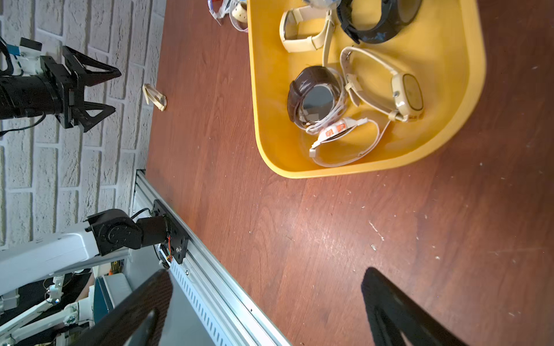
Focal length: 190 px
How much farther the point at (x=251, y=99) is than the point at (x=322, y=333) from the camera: 85 mm.
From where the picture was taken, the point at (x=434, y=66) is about 156 mm away.
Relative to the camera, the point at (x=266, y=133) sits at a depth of 204 mm.
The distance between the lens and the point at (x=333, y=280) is 212 mm.
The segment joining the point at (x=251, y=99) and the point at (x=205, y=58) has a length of 179 mm.
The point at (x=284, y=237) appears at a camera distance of 258 mm.
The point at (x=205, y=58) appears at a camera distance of 400 mm.
